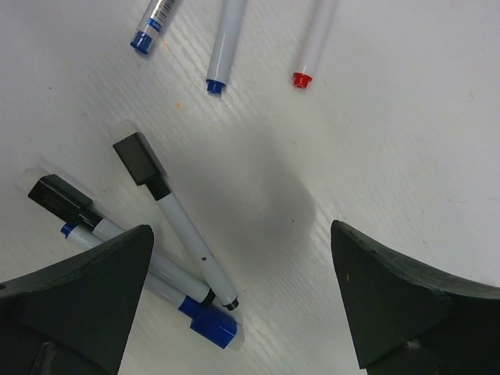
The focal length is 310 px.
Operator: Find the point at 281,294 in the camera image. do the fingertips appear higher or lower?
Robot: In the camera image, the fingertips appear higher than the point at 281,294.
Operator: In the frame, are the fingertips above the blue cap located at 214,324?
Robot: Yes.
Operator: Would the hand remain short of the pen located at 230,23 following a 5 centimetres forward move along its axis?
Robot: Yes.
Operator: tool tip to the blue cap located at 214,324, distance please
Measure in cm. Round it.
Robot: That's about 5 centimetres.
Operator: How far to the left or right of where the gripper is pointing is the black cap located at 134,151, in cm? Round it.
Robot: About 5 centimetres left, I think.
